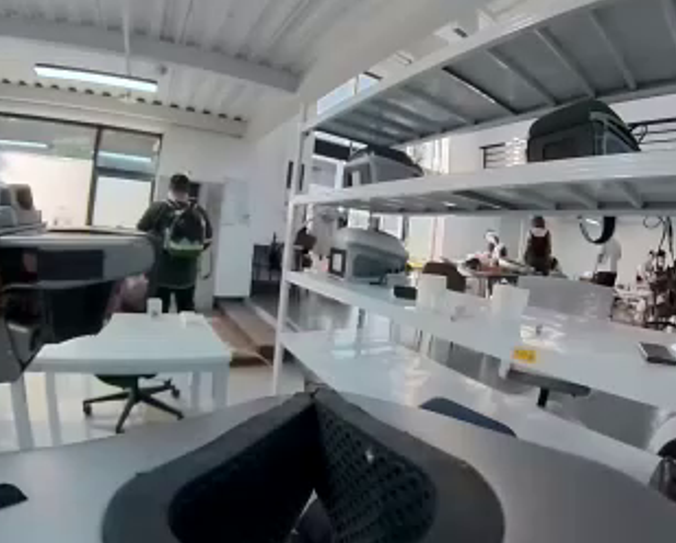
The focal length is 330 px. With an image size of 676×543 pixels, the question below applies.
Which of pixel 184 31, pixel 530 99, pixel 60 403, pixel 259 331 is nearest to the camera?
pixel 530 99

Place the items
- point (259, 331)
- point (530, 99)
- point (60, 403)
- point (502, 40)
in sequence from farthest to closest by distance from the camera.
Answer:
point (259, 331) > point (60, 403) > point (530, 99) > point (502, 40)

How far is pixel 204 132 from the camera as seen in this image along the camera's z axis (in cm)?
441.9

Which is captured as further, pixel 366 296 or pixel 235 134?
pixel 235 134

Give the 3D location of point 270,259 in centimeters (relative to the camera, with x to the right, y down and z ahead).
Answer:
(-99.4, -16.9, 479.2)

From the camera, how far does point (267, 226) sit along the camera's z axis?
16.816 feet

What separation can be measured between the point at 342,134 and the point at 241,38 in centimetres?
159.1

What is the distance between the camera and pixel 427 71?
38.75 inches

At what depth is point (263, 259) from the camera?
4848mm

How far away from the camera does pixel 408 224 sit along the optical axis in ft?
22.831

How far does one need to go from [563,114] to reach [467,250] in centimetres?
591.9

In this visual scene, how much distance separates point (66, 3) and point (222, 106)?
250.4 cm

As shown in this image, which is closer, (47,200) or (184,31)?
(184,31)

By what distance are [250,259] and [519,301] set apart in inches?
160.63

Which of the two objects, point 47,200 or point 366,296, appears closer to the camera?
point 366,296

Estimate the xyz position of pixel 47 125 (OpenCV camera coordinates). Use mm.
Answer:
(-4096, -1958, 3390)

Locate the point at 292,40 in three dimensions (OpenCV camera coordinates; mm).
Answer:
(-382, -1997, 2440)

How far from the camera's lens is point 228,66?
2696mm

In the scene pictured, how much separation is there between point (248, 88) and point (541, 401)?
13.335ft

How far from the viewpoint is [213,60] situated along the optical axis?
2607 millimetres

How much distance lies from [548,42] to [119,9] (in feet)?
9.707

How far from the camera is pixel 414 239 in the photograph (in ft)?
22.720

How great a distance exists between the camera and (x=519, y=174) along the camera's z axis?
72.9 cm
